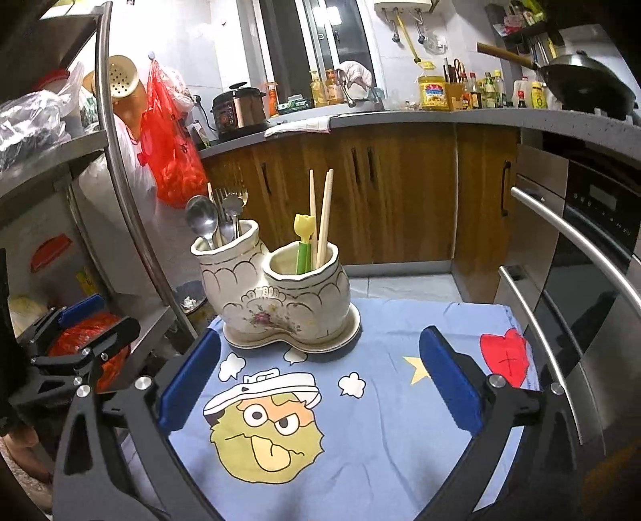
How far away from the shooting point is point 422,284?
113.9 centimetres

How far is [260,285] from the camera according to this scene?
257 mm

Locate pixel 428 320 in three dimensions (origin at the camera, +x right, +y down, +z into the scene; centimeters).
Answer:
(14.5, 7.5, 29.4)

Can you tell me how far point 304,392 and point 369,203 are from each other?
92.4 cm

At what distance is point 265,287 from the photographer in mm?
257

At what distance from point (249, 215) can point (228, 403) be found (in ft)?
3.456

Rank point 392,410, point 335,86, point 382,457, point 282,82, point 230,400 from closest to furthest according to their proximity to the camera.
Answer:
1. point 382,457
2. point 392,410
3. point 230,400
4. point 335,86
5. point 282,82

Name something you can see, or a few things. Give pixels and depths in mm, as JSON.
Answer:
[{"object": "cloth", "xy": [361, 401], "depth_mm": 223}, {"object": "yellow-green utensil", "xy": [303, 245], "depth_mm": 279}]

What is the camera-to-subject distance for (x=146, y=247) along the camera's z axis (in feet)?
1.468

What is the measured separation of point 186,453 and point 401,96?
160.2cm

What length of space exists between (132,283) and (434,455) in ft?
3.148

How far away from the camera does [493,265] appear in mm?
626

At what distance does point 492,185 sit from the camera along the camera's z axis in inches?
22.40

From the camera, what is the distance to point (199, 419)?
0.712 feet

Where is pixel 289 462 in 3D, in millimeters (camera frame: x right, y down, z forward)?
(-26, 186, 173)

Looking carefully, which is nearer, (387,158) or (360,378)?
(360,378)

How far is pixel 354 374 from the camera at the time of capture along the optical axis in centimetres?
25.3

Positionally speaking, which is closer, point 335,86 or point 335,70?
point 335,70
